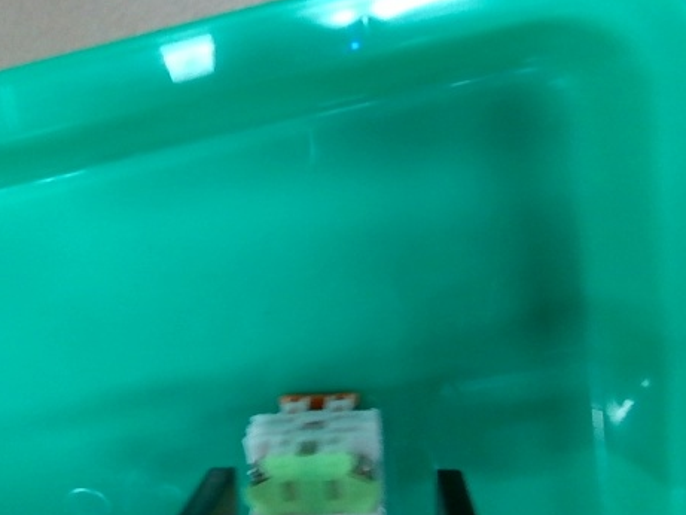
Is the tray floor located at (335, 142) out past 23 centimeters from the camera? No.
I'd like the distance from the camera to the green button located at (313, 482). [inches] 6.0 inches.
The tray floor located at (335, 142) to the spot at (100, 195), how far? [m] 0.064 meters.
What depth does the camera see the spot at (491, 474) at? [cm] 18.2 centimeters.
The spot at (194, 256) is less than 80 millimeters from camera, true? No.
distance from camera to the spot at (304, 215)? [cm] 15.5 centimeters.
